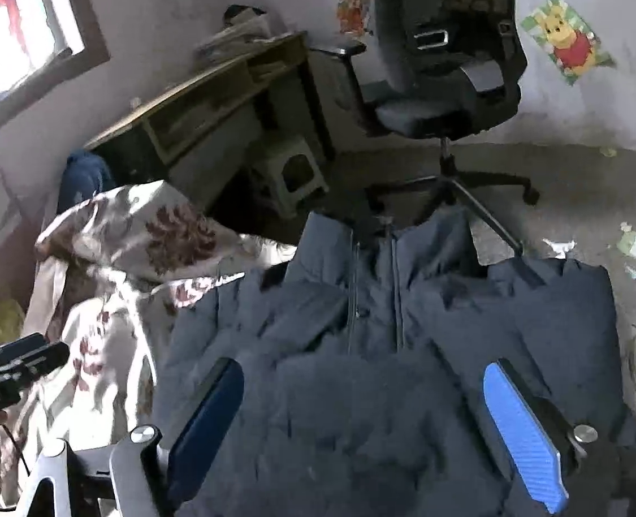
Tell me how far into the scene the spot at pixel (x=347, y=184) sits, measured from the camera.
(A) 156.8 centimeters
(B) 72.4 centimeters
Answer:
A
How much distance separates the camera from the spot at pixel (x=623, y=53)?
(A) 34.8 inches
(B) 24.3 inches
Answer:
A
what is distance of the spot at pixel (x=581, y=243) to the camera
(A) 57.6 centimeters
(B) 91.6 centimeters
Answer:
B
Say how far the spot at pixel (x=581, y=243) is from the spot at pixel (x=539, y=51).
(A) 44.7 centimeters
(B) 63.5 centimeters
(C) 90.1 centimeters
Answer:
C
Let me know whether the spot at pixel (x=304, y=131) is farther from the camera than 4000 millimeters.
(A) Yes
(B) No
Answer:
B
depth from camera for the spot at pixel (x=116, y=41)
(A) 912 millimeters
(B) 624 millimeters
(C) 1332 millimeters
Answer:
A
